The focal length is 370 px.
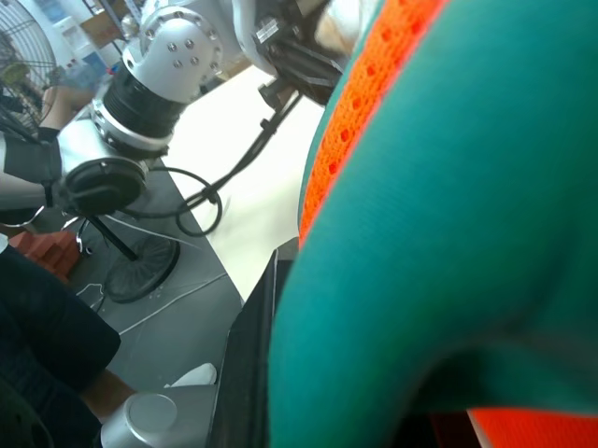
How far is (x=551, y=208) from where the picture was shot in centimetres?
5.1

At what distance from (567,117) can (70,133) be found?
31.6 cm

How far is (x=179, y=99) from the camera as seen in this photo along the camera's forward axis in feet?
0.85

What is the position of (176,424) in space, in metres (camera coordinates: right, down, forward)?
(-0.129, 0.220, 0.399)

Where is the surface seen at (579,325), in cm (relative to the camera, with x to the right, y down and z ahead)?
(4.1, 1.5, 5.3)

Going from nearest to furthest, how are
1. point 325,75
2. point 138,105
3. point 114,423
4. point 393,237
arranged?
point 393,237 < point 325,75 < point 138,105 < point 114,423

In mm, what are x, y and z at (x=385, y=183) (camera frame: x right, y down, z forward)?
(13, -6, 52)

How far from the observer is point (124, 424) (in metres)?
0.39

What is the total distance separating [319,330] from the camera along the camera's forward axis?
51mm

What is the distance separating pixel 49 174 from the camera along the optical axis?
0.29 metres

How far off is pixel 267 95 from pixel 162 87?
3.98 inches

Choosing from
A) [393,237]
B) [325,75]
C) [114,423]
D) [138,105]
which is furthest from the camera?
[114,423]

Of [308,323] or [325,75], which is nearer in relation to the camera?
[308,323]

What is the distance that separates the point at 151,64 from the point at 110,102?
0.158 ft

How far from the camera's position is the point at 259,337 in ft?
0.21

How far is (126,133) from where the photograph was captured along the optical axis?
0.884 ft

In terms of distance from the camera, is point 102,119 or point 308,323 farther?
point 102,119

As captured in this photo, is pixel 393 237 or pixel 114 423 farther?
pixel 114 423

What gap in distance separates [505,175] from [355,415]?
0.127 feet

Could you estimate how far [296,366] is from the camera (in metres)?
0.05

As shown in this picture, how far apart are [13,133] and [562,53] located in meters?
0.34

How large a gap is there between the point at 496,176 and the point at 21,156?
331 mm

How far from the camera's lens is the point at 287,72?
6.76 inches
